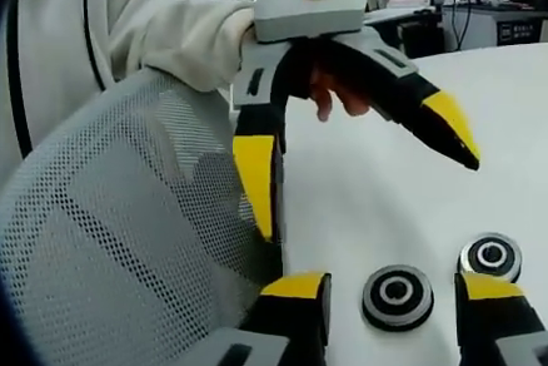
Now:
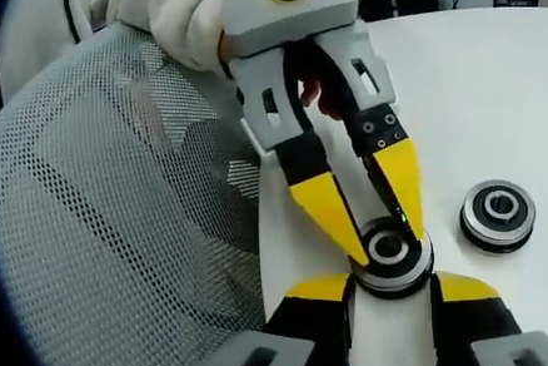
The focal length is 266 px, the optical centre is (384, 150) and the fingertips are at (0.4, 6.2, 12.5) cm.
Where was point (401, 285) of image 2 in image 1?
[408, 320]
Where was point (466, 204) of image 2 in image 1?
[462, 255]
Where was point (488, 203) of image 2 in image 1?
[481, 254]
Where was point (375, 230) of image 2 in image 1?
[386, 275]
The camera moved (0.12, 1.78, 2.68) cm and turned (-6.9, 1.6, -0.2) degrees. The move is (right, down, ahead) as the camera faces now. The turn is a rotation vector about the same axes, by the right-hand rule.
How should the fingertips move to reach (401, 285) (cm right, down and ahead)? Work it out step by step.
In image 1: (408, 320)
Lens distortion: too large to triangulate
Depth by eye ~ 10.9 cm
Right of the camera ~ 0.8 cm
Down from the camera ~ 6.1 cm
From the fingertips = (right, down, depth) - fingertips = (0.8, 6.1, 10.9) - (0.4, 6.2, 12.5) = (0.4, -0.1, -1.6) cm
Between the fingers? yes
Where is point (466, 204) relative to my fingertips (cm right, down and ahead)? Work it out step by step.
In image 1: (462, 255)
Lens distortion: too large to triangulate
Depth by eye ~ 13.6 cm
Right of the camera ~ 4.4 cm
Down from the camera ~ 2.9 cm
From the fingertips = (right, down, depth) - fingertips = (4.4, 2.9, 13.6) - (0.4, 6.2, 12.5) = (4.0, -3.3, 1.1) cm
Between the fingers? no
